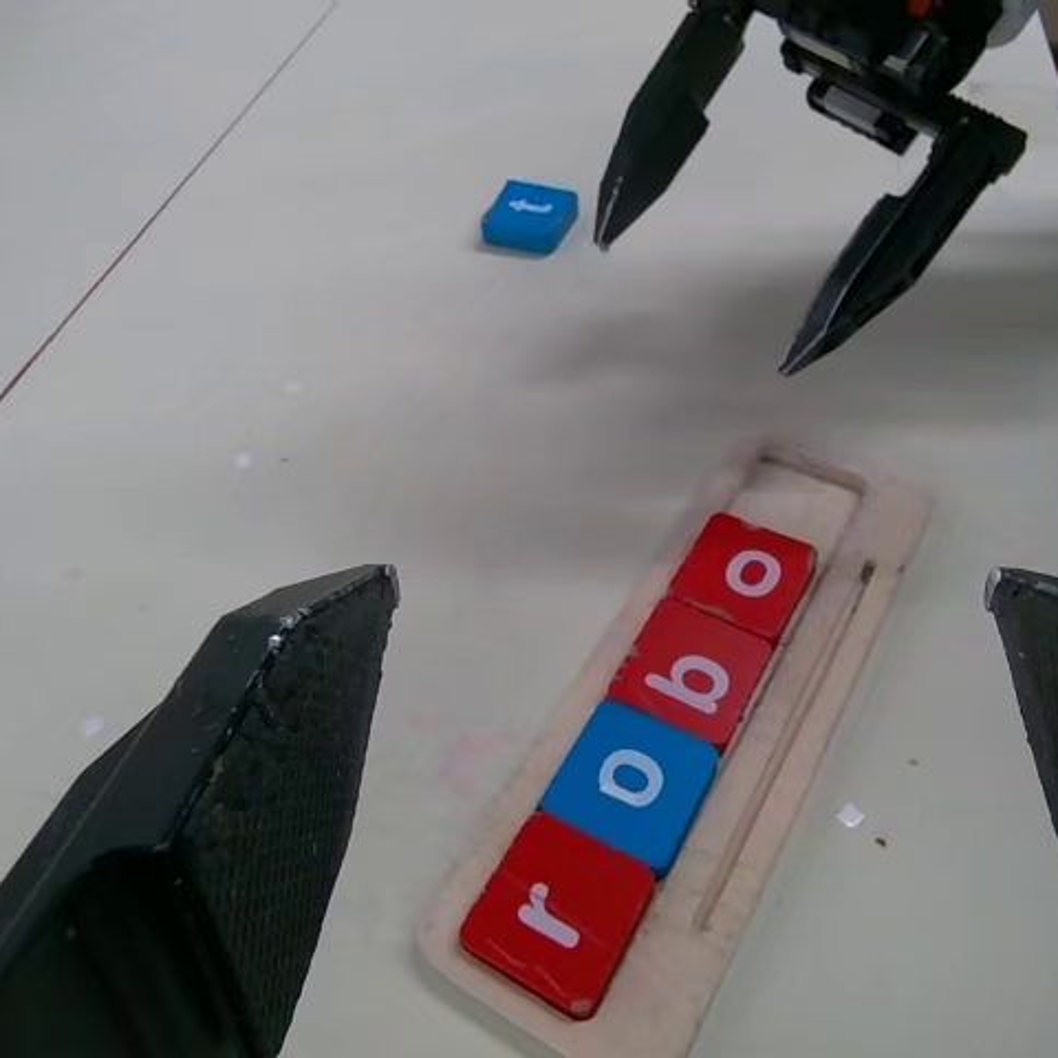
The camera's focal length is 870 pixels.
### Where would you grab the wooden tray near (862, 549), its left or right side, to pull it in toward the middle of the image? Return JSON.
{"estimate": "left"}

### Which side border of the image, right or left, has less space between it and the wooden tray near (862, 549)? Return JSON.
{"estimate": "right"}

